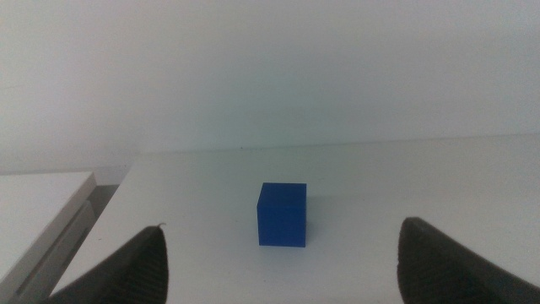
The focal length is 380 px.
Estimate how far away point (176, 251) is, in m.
0.415
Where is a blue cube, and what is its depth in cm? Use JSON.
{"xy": [283, 214], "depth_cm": 39.5}
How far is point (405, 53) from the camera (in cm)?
57.7
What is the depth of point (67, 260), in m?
0.488
